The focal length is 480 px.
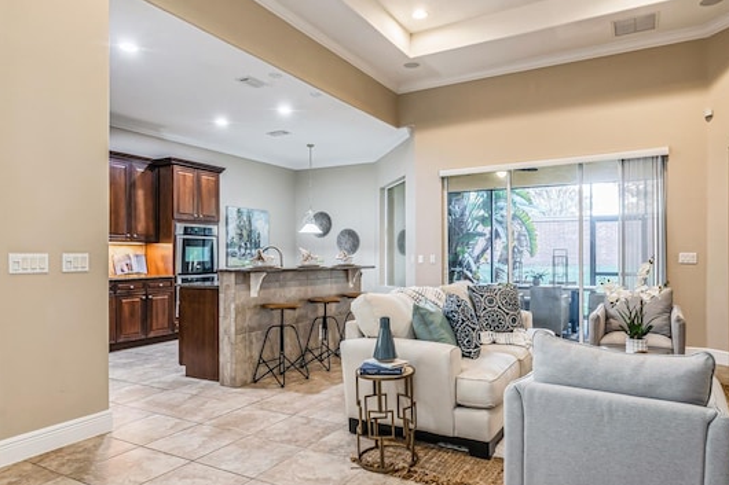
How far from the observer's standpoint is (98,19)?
10.7 ft

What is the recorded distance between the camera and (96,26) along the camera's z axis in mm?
3260

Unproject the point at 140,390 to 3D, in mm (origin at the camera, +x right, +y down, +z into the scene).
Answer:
(-2012, 1341, 4351)

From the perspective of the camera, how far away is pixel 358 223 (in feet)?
30.8

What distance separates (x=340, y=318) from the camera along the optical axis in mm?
6084

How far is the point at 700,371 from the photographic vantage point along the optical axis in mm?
1655

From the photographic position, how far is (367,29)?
17.0 ft

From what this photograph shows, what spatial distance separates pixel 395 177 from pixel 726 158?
4556mm

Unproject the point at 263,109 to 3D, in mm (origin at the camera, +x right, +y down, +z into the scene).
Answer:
(-1309, -1729, 6286)

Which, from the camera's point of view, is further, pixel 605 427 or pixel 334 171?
pixel 334 171

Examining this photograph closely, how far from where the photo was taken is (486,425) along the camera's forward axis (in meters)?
2.80

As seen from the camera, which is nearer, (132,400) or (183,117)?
(132,400)

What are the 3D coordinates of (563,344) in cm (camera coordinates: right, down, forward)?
(81, 41, 193)

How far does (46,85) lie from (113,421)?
2.30 m

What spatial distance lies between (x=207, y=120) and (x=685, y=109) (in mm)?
5974

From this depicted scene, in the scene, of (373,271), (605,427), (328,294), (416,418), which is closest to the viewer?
(605,427)

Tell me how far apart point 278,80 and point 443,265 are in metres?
3.30

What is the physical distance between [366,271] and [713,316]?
5.47 m

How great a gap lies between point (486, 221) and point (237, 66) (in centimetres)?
372

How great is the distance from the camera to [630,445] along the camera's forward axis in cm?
170

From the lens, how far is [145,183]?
712cm

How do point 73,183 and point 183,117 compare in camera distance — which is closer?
point 73,183

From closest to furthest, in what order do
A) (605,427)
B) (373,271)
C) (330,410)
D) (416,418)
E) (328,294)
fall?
(605,427) → (416,418) → (330,410) → (328,294) → (373,271)
